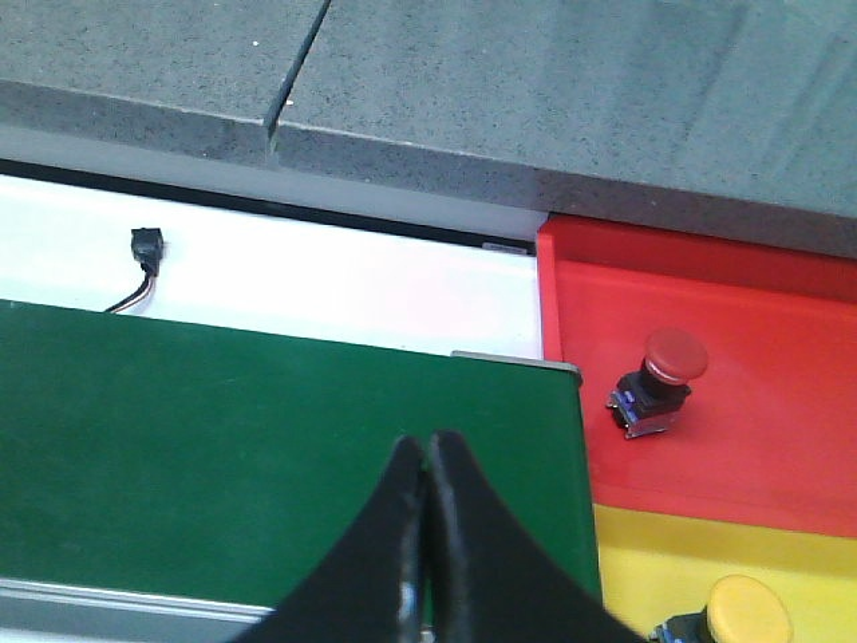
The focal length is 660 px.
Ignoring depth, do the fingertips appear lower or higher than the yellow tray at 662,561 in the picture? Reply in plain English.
In the picture, the fingertips appear higher than the yellow tray at 662,561.
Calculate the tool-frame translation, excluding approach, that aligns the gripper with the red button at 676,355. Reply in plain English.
To center the red button at 676,355 on the tool axis, the gripper moves 14.6 centimetres to the right and 9.6 centimetres down.
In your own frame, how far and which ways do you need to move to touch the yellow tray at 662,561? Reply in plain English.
I'd say 13.4 centimetres to the right, 20.5 centimetres down and 21.4 centimetres forward.
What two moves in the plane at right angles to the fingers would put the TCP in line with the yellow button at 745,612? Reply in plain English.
Jog 14.1 centimetres to the right and 16.4 centimetres down.
